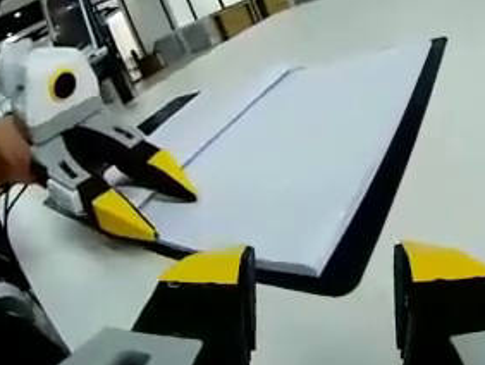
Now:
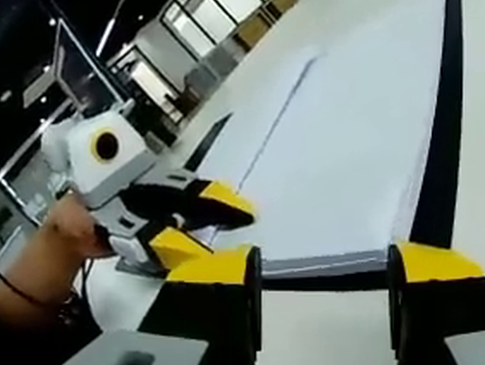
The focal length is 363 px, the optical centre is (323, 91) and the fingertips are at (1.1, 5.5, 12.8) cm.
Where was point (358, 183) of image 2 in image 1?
[302, 199]
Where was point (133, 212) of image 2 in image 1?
[75, 159]
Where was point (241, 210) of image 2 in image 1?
[185, 188]
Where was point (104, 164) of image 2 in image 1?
[56, 102]
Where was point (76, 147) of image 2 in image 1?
[35, 76]
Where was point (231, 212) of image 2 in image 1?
[174, 186]
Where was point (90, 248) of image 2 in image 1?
[21, 177]
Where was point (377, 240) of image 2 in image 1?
[309, 256]
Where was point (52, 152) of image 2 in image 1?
[7, 70]
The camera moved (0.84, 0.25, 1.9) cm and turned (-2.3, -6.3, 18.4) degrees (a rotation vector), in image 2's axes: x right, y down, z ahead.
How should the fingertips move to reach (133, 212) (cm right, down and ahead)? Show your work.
In image 1: (75, 159)
Lens distortion: too large to triangulate
Depth ≈ 25.2 cm
Right of the camera ≈ -15.3 cm
Down from the camera ≈ 9.8 cm
Offset = (right, down, depth) − fingertips = (-15.3, 9.8, 25.2) − (1.1, 5.5, 12.8) = (-16.4, 4.3, 12.4) cm
Between the fingers? no
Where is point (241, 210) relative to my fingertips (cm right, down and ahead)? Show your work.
In image 1: (185, 188)
Lens distortion: too large to triangulate
Depth ≈ 23.5 cm
Right of the camera ≈ -5.6 cm
Down from the camera ≈ 8.2 cm
Offset = (right, down, depth) − fingertips = (-5.6, 8.2, 23.5) − (1.1, 5.5, 12.8) = (-6.7, 2.7, 10.7) cm
Between the fingers? no
